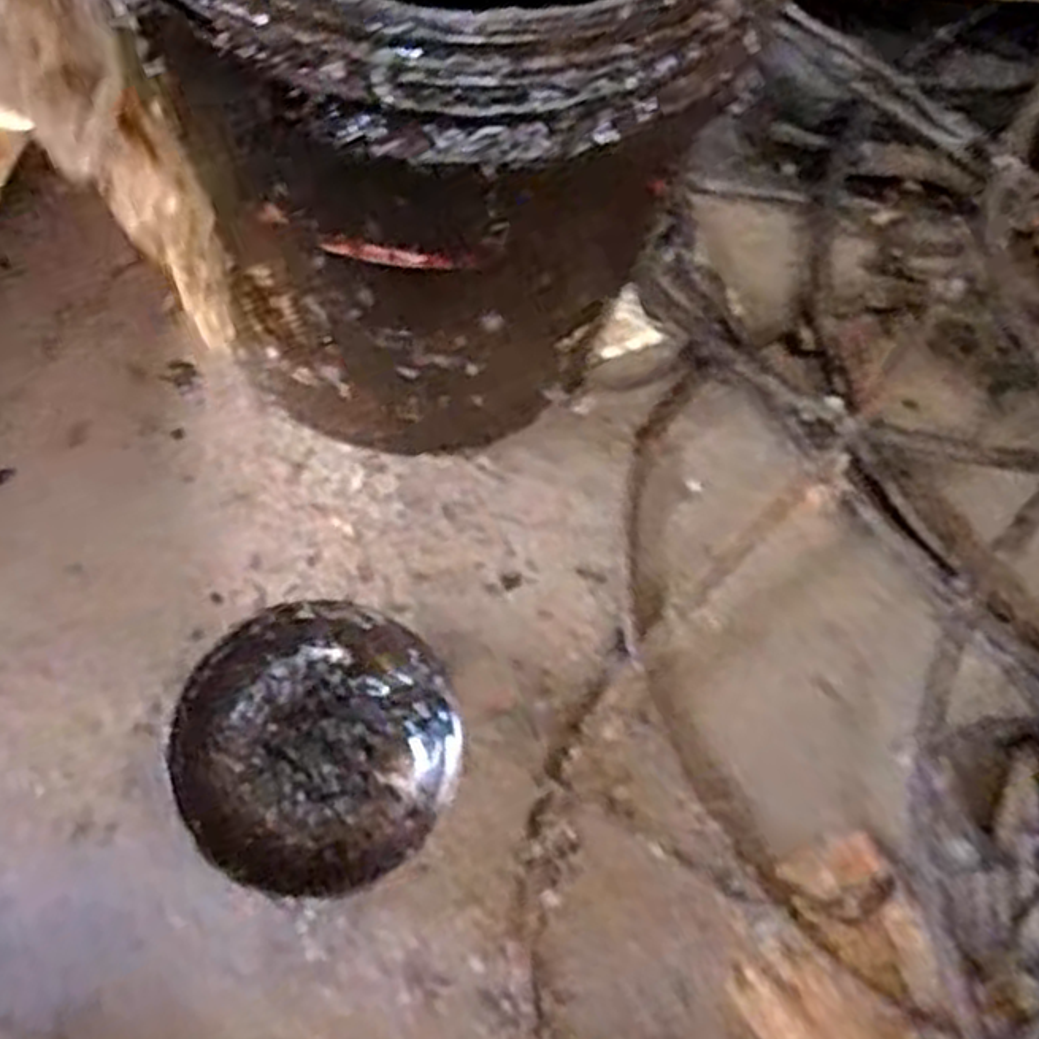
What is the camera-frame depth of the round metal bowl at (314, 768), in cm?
60.2
